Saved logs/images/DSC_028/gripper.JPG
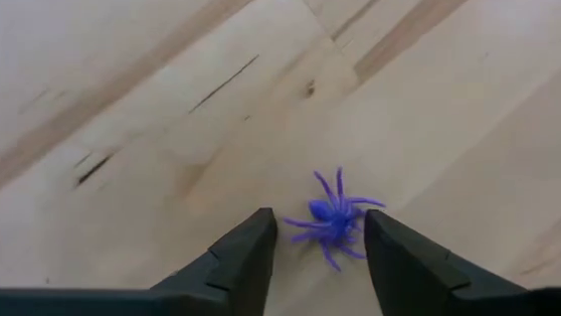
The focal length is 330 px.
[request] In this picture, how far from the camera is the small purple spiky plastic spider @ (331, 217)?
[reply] About 10.8cm
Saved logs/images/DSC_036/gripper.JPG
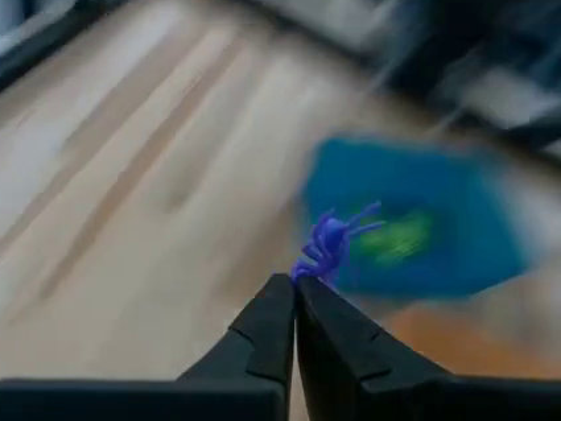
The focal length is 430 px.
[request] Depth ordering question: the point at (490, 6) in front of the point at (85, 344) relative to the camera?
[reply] No
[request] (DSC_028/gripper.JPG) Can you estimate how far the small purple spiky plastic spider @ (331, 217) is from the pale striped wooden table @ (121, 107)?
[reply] About 7.4cm
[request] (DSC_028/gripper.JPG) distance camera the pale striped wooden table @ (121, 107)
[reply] About 9.9cm
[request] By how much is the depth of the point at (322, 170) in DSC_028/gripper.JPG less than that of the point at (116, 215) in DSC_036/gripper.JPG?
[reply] 20.7cm
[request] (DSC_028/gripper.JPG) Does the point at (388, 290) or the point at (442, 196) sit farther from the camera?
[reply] The point at (442, 196)
